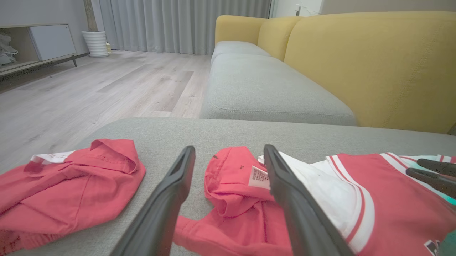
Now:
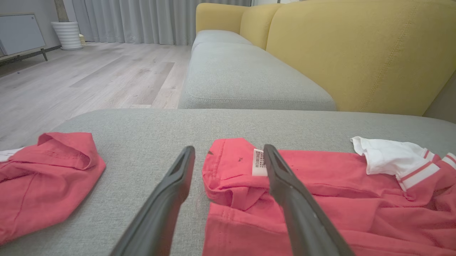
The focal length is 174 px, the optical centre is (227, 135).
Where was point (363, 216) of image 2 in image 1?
[388, 231]
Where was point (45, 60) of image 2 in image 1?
[75, 66]
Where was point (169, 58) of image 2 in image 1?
[188, 67]
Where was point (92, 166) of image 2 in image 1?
[136, 171]
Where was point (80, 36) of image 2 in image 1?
[107, 44]
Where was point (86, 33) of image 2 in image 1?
[112, 42]
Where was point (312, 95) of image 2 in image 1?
[332, 108]
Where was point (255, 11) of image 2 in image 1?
[273, 23]
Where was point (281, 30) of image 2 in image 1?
[300, 42]
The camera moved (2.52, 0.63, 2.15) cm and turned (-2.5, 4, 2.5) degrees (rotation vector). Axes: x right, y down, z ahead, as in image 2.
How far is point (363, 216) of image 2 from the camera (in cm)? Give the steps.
In image 1: (388, 231)
Lens distortion: too large to triangulate
Depth by eye ≈ 15.6 cm
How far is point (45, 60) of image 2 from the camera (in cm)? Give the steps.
In image 1: (75, 66)
Lens distortion: too large to triangulate
Depth by eye ≈ 193.9 cm
